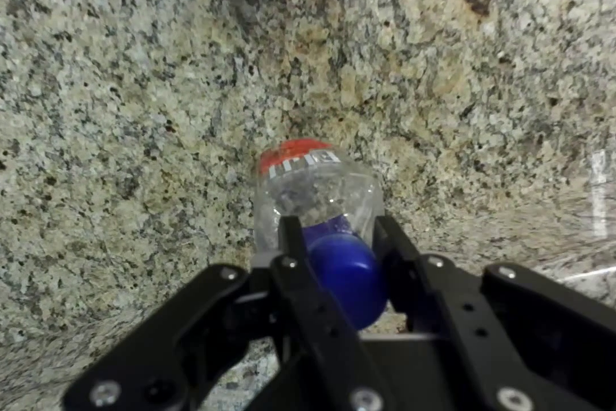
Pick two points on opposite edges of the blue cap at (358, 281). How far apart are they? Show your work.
Actual size ≈ 3.3 cm
Edge pixels: (323, 236), (381, 312)
Size in the image = sqrt((381 - 323)^2 + (312 - 236)^2) = 96 px
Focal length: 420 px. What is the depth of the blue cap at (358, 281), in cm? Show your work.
Depth = focal length * actual size / size in the image = 420 * 3.3 / 96 = 14.4 cm
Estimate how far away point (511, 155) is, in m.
0.335
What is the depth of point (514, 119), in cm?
32.6
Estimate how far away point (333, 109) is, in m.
0.321
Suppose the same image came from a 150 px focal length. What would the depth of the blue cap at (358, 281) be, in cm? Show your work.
Depth = focal length * actual size / size in the image = 150 * 3.3 / 96 = 5.2 cm
